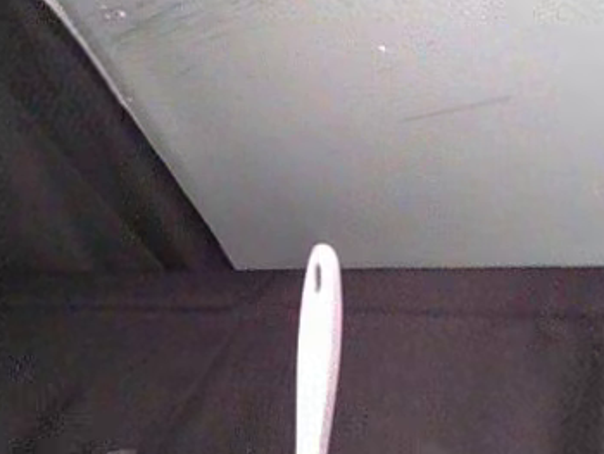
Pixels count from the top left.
(1) Less than 400 millimetres between the lens and the spoon at pixel (311,399)? True or false?
Solution: true
(2) What's the depth to pixel (97,277), in mm?
Solution: 708 millimetres
(3) which of pixel (330,346) and pixel (390,189) does the camera see from farther away
Solution: pixel (390,189)
